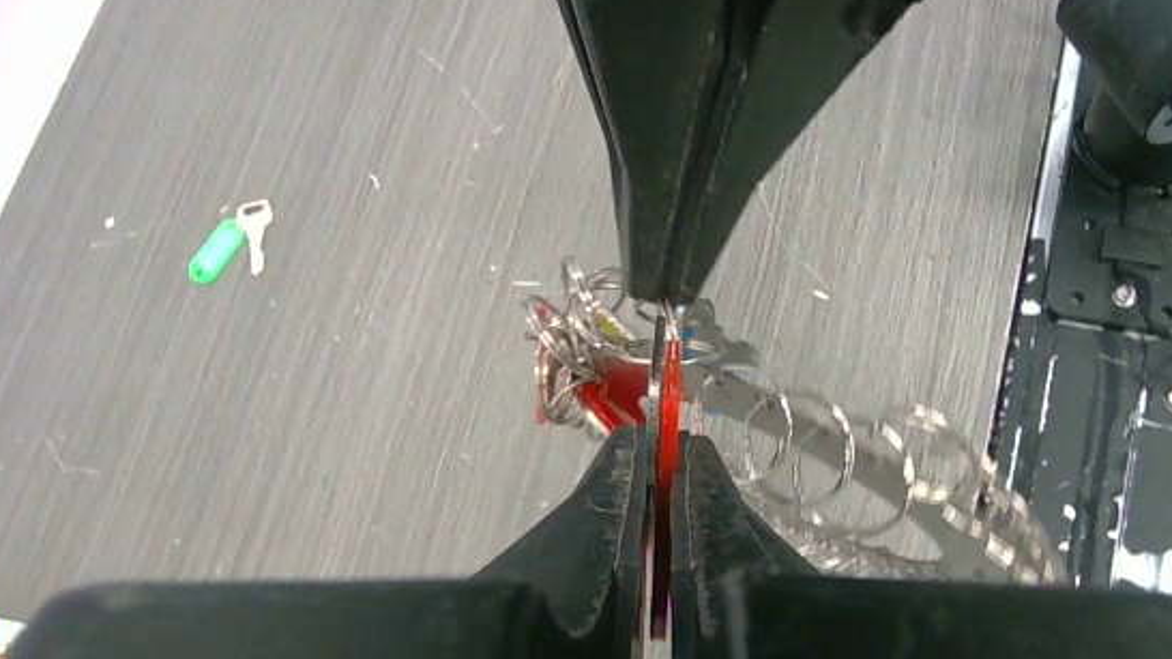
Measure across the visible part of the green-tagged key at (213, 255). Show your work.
True size ≈ 4.5 cm
Endpoints: (195, 280), (237, 226)
Size in pixels = √((237 - 195)² + (280 - 226)²) = 68 px
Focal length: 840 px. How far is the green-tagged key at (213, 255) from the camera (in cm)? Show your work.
Depth = focal length · true size / size in pixels = 840 · 4.5 / 68 = 55.6 cm
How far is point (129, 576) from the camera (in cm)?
50.3
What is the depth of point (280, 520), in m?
0.490
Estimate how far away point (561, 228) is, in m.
0.501
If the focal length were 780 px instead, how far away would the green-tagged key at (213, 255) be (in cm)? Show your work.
Depth = focal length · true size / size in pixels = 780 · 4.5 / 68 = 51.6 cm
